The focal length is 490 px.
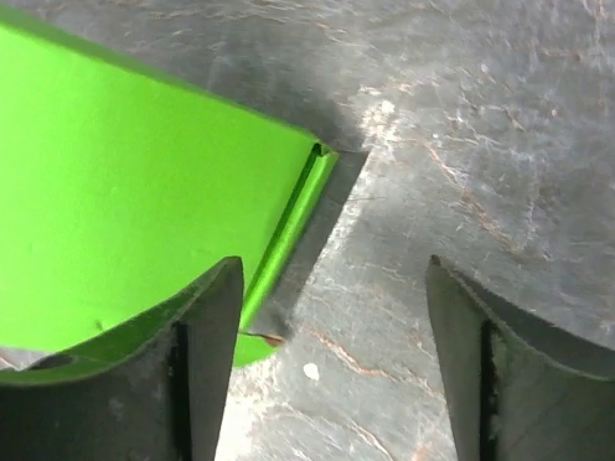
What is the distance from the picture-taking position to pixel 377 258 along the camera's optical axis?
181 mm

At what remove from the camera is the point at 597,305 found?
148 millimetres

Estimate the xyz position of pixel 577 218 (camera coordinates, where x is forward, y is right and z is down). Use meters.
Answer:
(0.146, 0.085, -0.004)

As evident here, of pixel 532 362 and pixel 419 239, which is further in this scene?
pixel 419 239

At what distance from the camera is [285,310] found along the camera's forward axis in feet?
0.67

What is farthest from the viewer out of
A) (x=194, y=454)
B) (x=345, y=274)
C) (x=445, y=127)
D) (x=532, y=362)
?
(x=345, y=274)

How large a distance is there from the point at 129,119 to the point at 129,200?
0.084 feet

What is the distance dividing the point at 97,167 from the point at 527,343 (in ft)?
0.40

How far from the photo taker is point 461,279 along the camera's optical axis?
0.12 meters

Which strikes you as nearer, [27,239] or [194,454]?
[194,454]

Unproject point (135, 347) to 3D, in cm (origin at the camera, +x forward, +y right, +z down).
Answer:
(8.5, -2.9, 2.0)

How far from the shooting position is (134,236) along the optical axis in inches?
6.25

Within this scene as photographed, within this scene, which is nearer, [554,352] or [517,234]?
[554,352]

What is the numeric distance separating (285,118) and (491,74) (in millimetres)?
78

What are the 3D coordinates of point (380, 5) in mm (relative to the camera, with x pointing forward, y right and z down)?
(163, 25, -78)

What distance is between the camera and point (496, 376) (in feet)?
0.28

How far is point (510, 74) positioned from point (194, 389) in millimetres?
128

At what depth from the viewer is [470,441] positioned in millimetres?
104

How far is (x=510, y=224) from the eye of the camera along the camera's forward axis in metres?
0.16

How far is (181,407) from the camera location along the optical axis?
0.10 meters

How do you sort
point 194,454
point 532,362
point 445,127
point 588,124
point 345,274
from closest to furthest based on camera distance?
point 532,362 < point 194,454 < point 588,124 < point 445,127 < point 345,274

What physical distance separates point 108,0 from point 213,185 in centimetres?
12.6

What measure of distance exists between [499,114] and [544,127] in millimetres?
15
